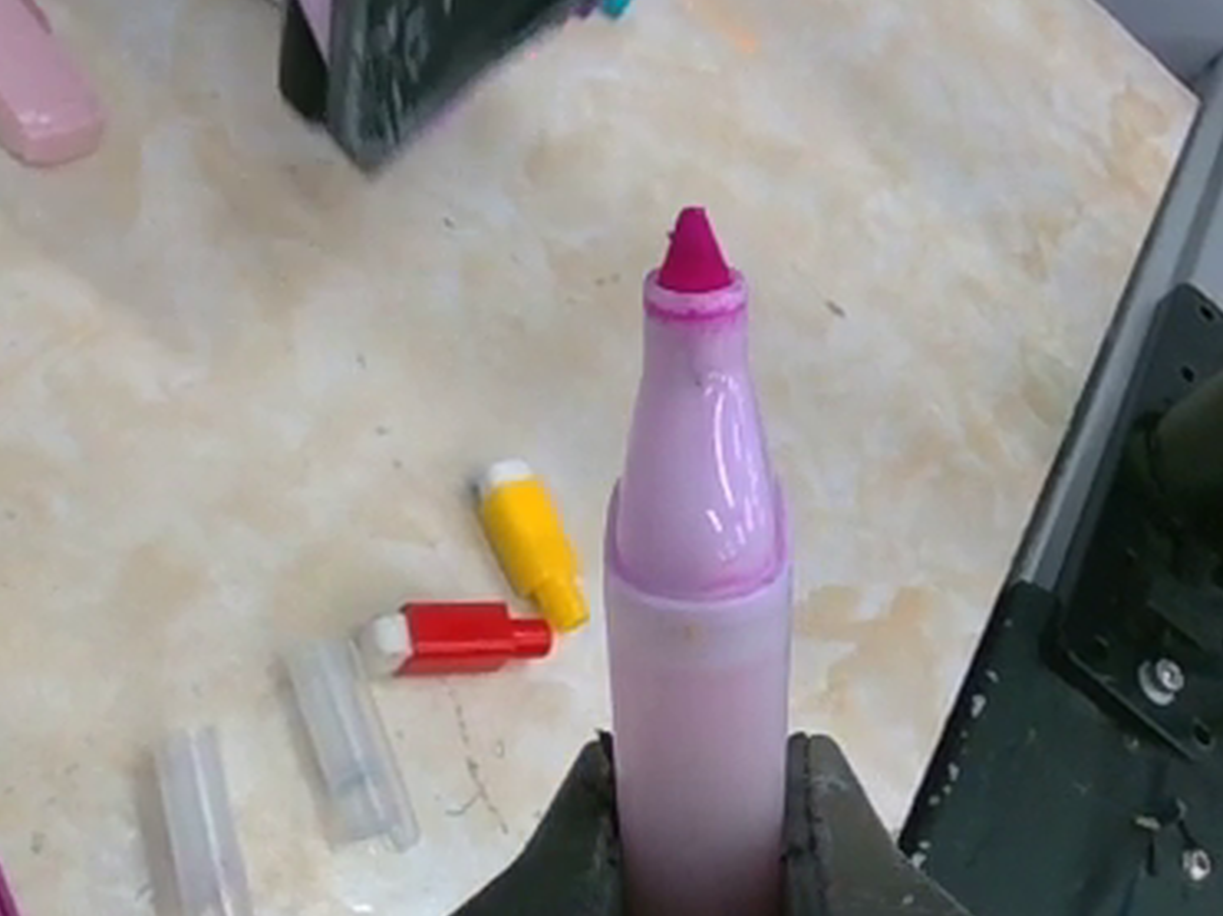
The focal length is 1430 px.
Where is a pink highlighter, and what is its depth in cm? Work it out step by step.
Pixel: (700, 551)
Opposite edges: (614, 718), (786, 718)
Apparent size = 786 - 614 = 172 px
True size ≈ 1.3 cm
Distance from the camera = focal length * true size / apparent size = 1430 * 1.3 / 172 = 10.8 cm
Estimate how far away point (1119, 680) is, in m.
0.40
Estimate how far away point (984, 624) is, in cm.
40.0
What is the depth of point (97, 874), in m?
0.25
